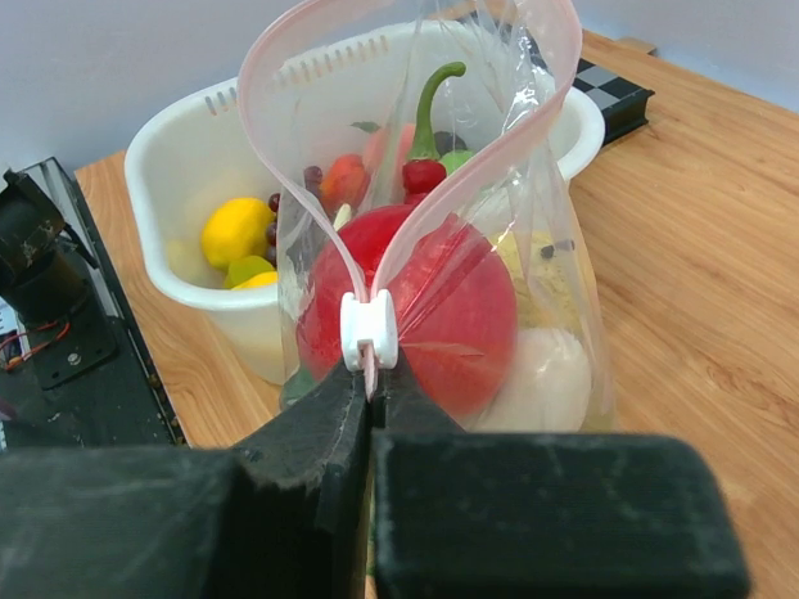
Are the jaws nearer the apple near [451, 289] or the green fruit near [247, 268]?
closer: the apple
